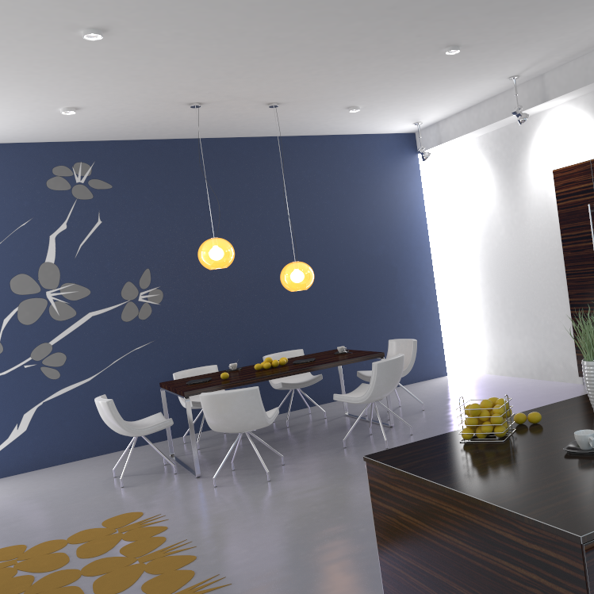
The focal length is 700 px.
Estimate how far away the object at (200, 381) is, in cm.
683.4
